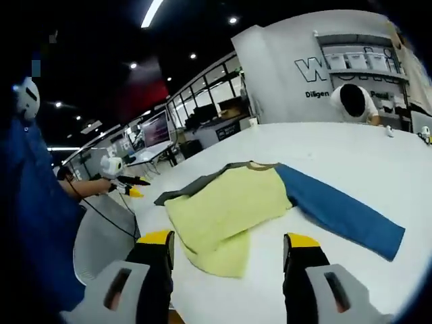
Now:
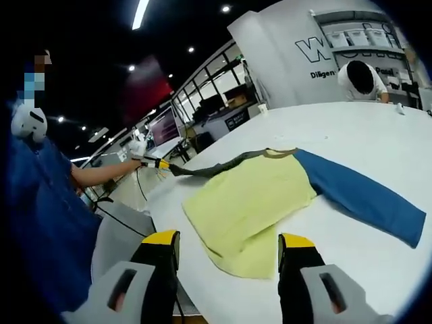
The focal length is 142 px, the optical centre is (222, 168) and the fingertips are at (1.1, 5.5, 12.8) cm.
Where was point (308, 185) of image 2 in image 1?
[284, 197]
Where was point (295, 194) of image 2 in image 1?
[271, 204]
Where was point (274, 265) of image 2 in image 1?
[245, 266]
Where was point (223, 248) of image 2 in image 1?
[200, 246]
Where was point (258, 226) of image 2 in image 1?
[234, 230]
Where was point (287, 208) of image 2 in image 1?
[262, 217]
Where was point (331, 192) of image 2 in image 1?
[307, 204]
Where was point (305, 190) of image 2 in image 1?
[281, 201]
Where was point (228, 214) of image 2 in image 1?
[207, 217]
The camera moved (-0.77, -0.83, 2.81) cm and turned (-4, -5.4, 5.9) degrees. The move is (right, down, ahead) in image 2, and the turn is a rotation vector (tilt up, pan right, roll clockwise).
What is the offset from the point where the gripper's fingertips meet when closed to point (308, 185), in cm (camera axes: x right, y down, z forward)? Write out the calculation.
In image 1: (284, 197)
Lens distortion: too large to triangulate
Depth: about 28.2 cm
Right of the camera: about 19.5 cm
Down from the camera: about 3.8 cm
From the fingertips = (right, down, depth) - fingertips = (19.5, 3.8, 28.2) - (1.1, 5.5, 12.8) = (18.4, -1.7, 15.4) cm
Between the fingers? no
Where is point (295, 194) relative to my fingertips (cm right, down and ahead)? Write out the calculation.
In image 1: (271, 204)
Lens distortion: too large to triangulate
Depth: about 28.1 cm
Right of the camera: about 16.0 cm
Down from the camera: about 5.7 cm
From the fingertips = (right, down, depth) - fingertips = (16.0, 5.7, 28.1) - (1.1, 5.5, 12.8) = (14.9, 0.2, 15.3) cm
Between the fingers? no
